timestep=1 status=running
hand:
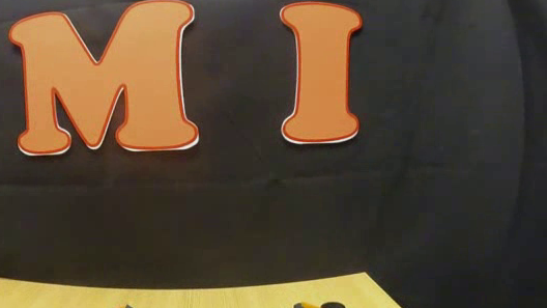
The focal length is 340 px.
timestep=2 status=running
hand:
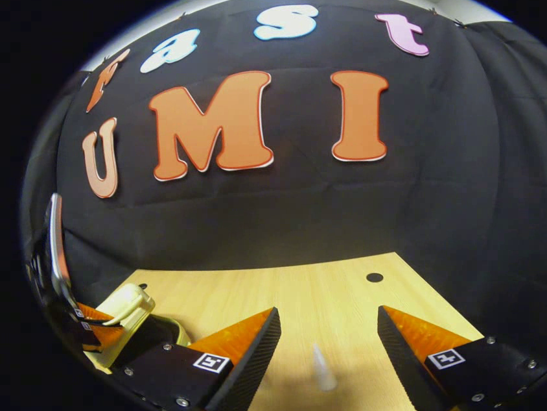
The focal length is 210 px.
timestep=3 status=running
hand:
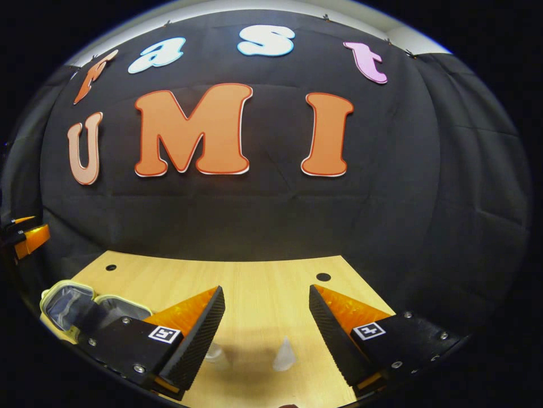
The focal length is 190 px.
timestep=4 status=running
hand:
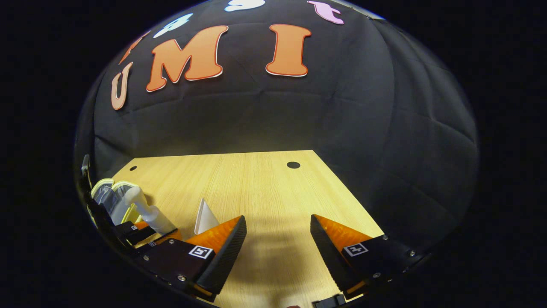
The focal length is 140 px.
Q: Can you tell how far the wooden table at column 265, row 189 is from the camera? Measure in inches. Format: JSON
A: {"answer_in": 16}
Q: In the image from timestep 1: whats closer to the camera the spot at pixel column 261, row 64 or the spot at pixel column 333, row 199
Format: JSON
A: {"answer": "spot at pixel column 261, row 64"}
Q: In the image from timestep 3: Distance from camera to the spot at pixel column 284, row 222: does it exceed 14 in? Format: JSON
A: {"answer": true}
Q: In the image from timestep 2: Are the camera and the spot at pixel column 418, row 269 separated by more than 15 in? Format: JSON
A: {"answer": true}
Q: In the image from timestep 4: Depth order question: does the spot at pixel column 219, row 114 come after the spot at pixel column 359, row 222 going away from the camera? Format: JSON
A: {"answer": true}
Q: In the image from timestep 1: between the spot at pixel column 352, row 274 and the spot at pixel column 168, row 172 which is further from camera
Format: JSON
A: {"answer": "spot at pixel column 352, row 274"}
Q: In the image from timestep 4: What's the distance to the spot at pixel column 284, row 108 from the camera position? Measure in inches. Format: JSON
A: {"answer_in": 20}
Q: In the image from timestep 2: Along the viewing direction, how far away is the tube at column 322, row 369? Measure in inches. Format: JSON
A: {"answer_in": 10}
